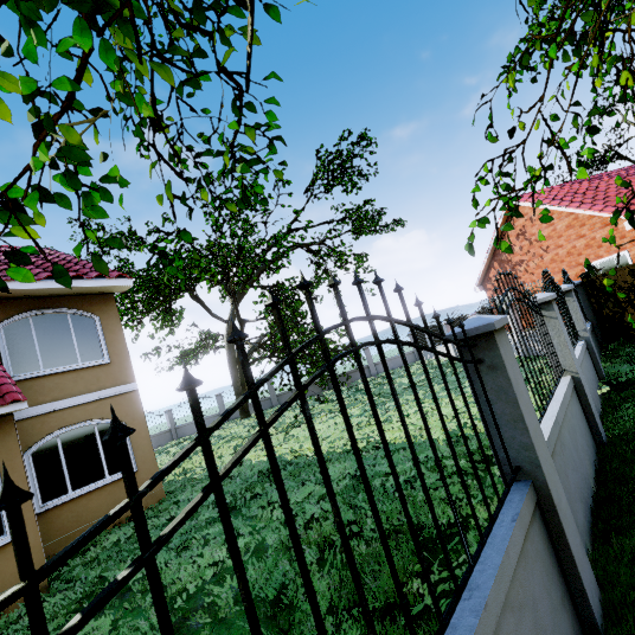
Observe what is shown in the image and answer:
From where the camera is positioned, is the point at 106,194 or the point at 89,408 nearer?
the point at 106,194

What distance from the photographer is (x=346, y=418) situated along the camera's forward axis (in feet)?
5.40

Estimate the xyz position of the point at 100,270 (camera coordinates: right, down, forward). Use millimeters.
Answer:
(-1348, -294, 2446)

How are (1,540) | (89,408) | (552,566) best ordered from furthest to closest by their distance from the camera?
1. (89,408)
2. (1,540)
3. (552,566)

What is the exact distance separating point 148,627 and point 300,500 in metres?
3.11

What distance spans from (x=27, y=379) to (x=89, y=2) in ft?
33.4

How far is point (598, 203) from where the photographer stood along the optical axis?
13.5m

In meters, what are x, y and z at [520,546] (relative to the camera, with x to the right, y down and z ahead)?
(1.34, 1.51, 2.43)

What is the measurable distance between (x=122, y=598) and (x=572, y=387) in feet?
24.2

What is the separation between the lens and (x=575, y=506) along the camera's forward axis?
12.4 feet

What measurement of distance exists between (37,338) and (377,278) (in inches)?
414

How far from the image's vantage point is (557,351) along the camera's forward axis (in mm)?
5921

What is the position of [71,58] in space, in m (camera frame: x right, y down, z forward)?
(-1.45, -1.53, 2.31)

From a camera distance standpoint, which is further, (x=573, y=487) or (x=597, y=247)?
(x=597, y=247)

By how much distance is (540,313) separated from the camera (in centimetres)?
586

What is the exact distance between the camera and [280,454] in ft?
39.2

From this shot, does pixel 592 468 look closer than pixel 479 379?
No

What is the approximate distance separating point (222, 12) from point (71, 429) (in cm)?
1019

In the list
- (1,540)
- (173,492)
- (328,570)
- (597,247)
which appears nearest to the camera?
(328,570)

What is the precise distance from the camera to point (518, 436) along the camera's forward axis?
9.91 feet

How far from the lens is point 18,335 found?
9533 millimetres

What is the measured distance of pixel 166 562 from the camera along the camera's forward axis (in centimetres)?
640

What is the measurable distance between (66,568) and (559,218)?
61.6ft
